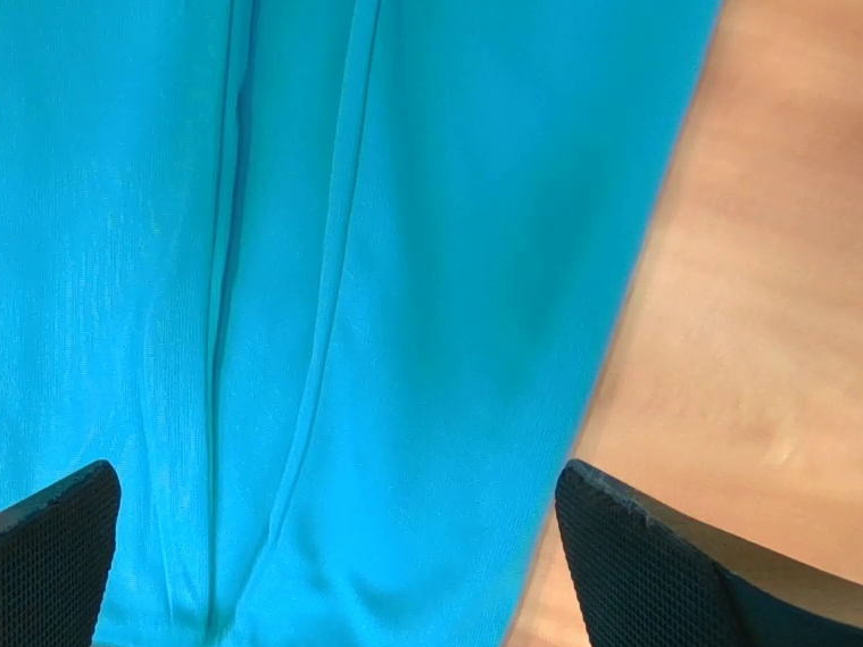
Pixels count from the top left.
How far apart sideways are the gripper tips and the teal cloth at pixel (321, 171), and in what direction, in centimetres?
Answer:
0.7 cm left
What's the along-axis gap between the gripper tips and the teal cloth?
A) 22.6 cm
B) 12.3 cm
Answer:
B)
